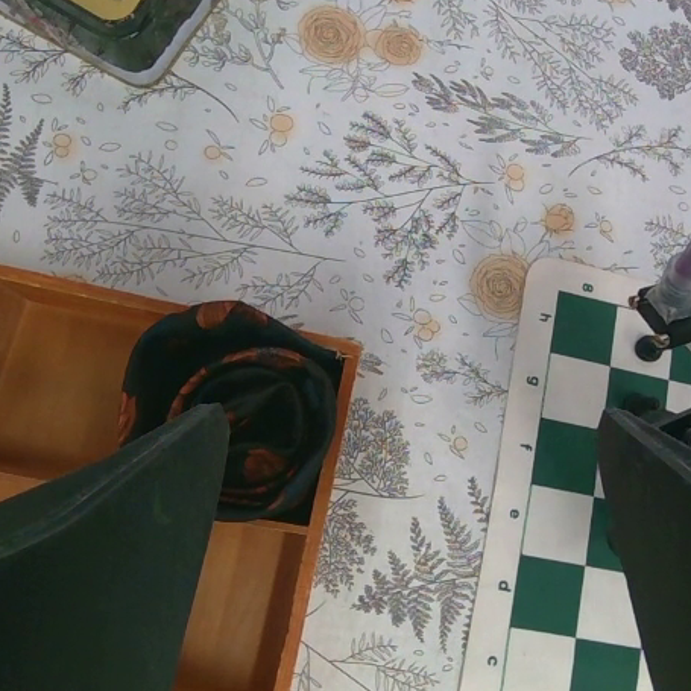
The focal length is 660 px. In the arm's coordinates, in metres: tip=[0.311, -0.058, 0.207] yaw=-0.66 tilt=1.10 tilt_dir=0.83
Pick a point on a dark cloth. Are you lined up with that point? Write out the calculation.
Dark cloth: pixel (220, 356)
Going straight down, the gripper lands at: (353, 457)
Gap right in the picture ~ -0.061 m
Gap up in the picture ~ 0.038 m
Picture right, in the arm's axes = (cos(yaw), sin(yaw)) = (cos(-0.66), sin(-0.66)) = (0.790, -0.613)
Picture up, in the arm's axes = (-sin(yaw), cos(yaw)) = (0.613, 0.790)
Move = gap right * picture right + gap up * picture up = -0.061 * (0.790, -0.613) + 0.038 * (0.613, 0.790) = (-0.025, 0.067) m
New position = tip + move = (0.311, -0.058) + (-0.025, 0.067) = (0.286, 0.009) m
Distance to move = sqrt((-0.025)**2 + 0.067**2) = 0.072 m
Lined up (within 0.02 m)? 0.072 >= 0.02, so no
